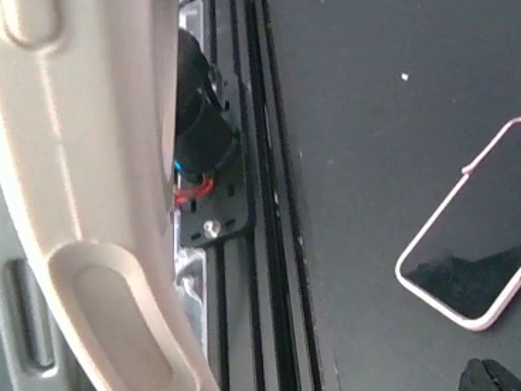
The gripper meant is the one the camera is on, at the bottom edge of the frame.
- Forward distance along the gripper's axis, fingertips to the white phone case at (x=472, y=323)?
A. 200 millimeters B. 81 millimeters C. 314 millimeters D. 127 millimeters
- A. 200 millimeters
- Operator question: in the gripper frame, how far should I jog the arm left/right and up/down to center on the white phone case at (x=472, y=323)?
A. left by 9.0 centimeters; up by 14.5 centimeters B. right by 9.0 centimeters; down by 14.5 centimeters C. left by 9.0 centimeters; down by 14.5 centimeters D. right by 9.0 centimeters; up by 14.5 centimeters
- B. right by 9.0 centimeters; down by 14.5 centimeters
